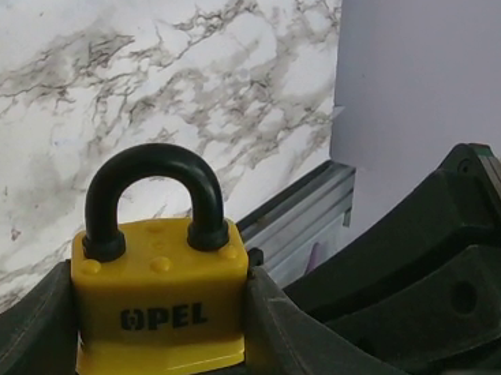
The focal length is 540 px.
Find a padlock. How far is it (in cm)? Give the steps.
Pixel: (159, 284)
Edge pixels: (71, 266), (246, 257)
Size in the image = √((246 - 71)² + (266 - 257)²) = 175 px
Actual size ≈ 4.3 cm
Distance from the camera = focal length · actual size / size in the image = 540 · 4.3 / 175 = 13.3 cm
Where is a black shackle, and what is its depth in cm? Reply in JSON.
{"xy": [146, 161], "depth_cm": 12.0}
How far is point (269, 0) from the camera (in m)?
0.468
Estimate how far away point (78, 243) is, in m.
0.136
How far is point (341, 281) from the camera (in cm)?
16.1
